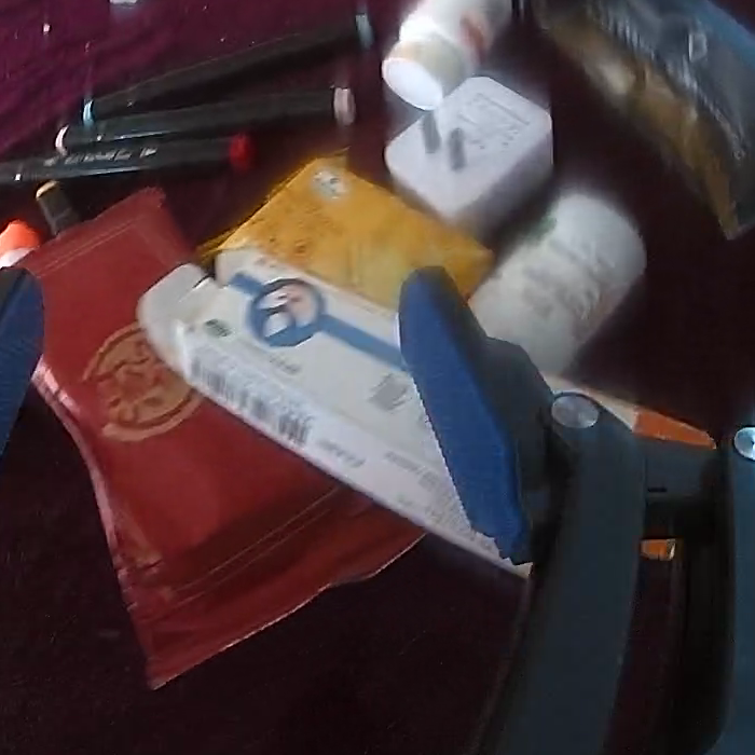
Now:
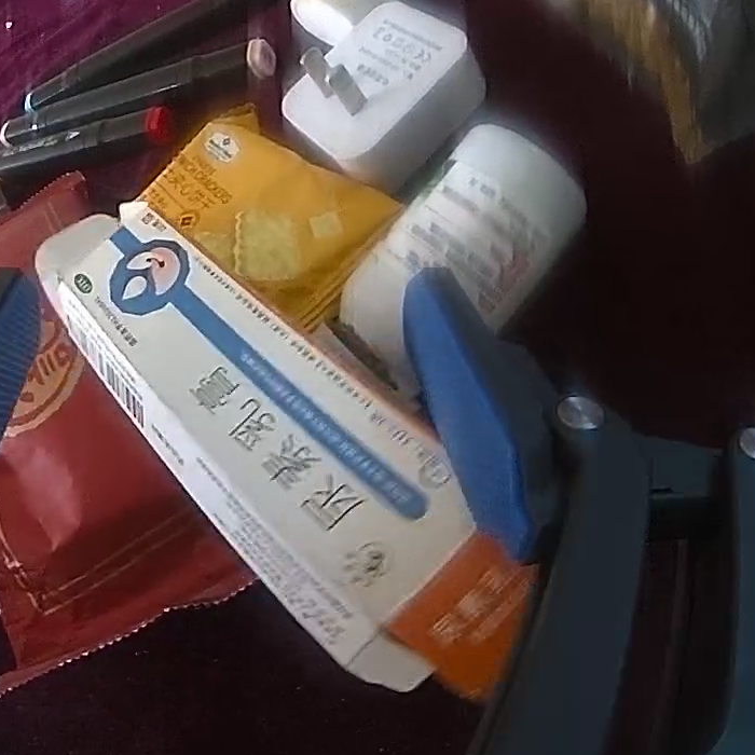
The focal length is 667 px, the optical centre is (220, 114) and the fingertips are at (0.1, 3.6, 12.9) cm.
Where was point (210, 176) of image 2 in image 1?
[320, 210]
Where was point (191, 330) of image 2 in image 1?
[350, 350]
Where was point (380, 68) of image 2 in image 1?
[477, 134]
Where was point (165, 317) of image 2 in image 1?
[318, 344]
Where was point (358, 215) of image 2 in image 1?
[457, 255]
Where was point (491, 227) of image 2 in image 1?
[587, 274]
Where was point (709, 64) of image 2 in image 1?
[746, 166]
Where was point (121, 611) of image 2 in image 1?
[246, 600]
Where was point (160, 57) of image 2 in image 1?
[237, 88]
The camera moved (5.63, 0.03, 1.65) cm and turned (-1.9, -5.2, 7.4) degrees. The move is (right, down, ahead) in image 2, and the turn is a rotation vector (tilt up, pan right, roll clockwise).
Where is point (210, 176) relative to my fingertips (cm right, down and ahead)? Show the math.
Match in image 1: (320, 210)
Lens distortion: small
Corrected for the turn = (320, 210) rotated by (1.9, 5.2, -7.4) degrees = (393, 171)
Disparity in x = 393 - 210 = 183 px
Pixels from centre = 393 - 220 = 173 px
Depth = (focal length × move right - pixels from centre × move ahead) / disparity = (667 × 5.63 - 173 × 1.65) / 183 = (3755.21 - 285.45) / 183 = 3469.76 / 183 = 19.0 cm
Right of the camera = (x - centre x) × depth / focal length = (210 - 220) × 19.0 / 667 = -0.3 cm
Down from the camera = (y - centre y) × depth / focal length = (176 - 114) × 19.0 / 667 = 1.8 cm
Offset = (right, down, depth) - fingertips = (-0.3, 1.8, 19.0) - (0.1, 3.6, 12.9) = (-0.4, -1.8, 6.1) cm
Is that point where the fingertips would close? no
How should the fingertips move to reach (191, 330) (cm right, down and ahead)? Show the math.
Match in image 1: (350, 350)
Lens distortion: significant, but it mostly cancels in the depth
Corrected for the turn = (350, 350) rotated by (1.9, 5.2, -7.4) degrees = (441, 308)
Disparity in x = 441 - 191 = 250 px
Pixels from centre = 441 - 220 = 221 px
Depth = (focal length × move right - pixels from centre × move ahead) / disparity = (667 × 5.63 - 221 × 1.65) / 250 = (3755.21 - 364.65) / 250 = 3390.56 / 250 = 13.6 cm
Right of the camera ≈ -0.6 cm
Down from the camera ≈ 4.6 cm
Offset = (right, down, depth) - fingertips = (-0.6, 4.6, 13.6) - (0.1, 3.6, 12.9) = (-0.7, 1.0, 0.7) cm
Is that point where the fingertips would close? maybe
